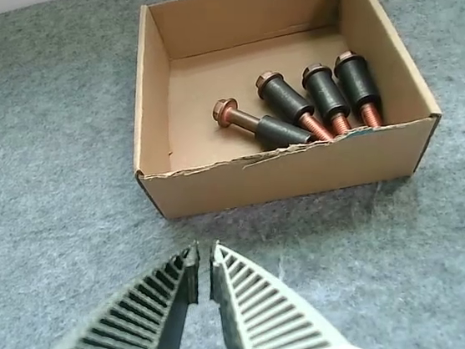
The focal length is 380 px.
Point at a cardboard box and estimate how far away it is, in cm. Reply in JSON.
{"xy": [206, 44], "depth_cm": 30.2}
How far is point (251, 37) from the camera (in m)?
0.301
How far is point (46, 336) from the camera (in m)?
0.211
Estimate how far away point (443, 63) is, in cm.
25.6
